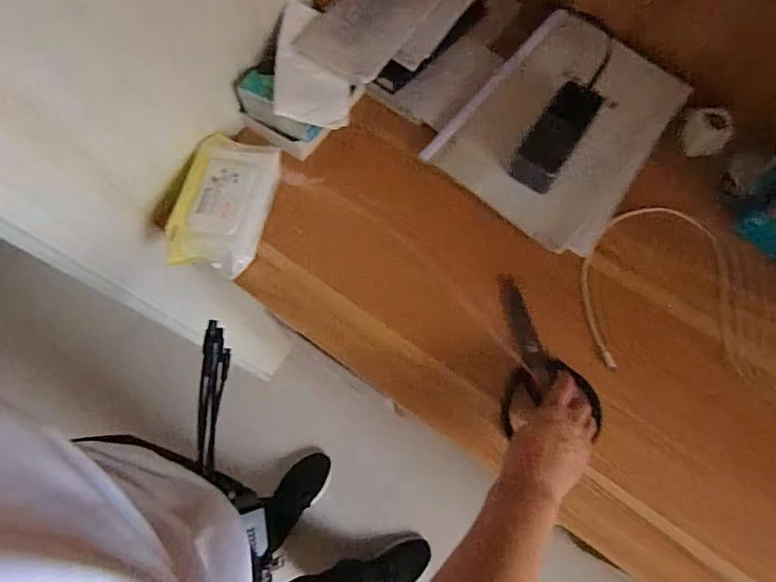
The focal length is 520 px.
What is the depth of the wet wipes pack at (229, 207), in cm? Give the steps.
Edge pixels: (240, 141), (199, 265)
True span parallel to the image plane: about 15.9 cm
Span in pixels = sqrt((240 - 199)^2 + (265 - 141)^2) = 131 px
Distance from the camera = focal length * true span / span in pixels = 520 * 15.9 / 131 = 63.1 cm
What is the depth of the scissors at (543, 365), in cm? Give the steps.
Edge pixels: (509, 277), (509, 439)
True span parallel to the image plane: about 18.5 cm
Span in pixels = 439 - 277 = 162 px
Distance from the camera = focal length * true span / span in pixels = 520 * 18.5 / 162 = 59.4 cm
